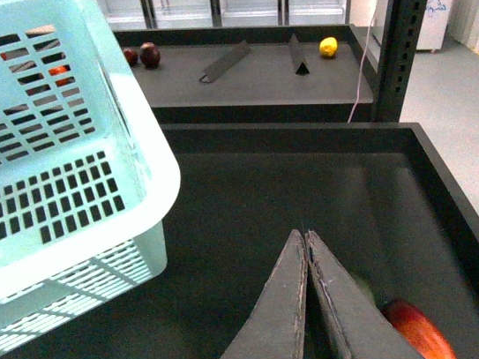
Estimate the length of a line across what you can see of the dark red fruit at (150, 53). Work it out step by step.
Physical span ≈ 9.4 cm
Edge pixels: (150, 42), (150, 68)
Span in the image = 68 - 42 = 26 px
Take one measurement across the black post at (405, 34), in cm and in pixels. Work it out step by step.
Physical span ≈ 6.9 cm
Edge pixels: (384, 30), (417, 37)
Span in the image = √((417 - 384)² + (37 - 30)²) = 34 px
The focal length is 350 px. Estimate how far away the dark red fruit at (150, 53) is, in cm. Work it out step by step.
Depth = focal length · physical span / span in the image = 350 · 9.4 / 26 = 126.5 cm
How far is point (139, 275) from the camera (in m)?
0.33
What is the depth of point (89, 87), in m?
0.40
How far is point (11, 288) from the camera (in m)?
0.18
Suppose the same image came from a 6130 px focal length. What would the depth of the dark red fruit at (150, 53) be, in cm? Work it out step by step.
Depth = focal length · physical span / span in the image = 6130 · 9.4 / 26 = 2216.2 cm
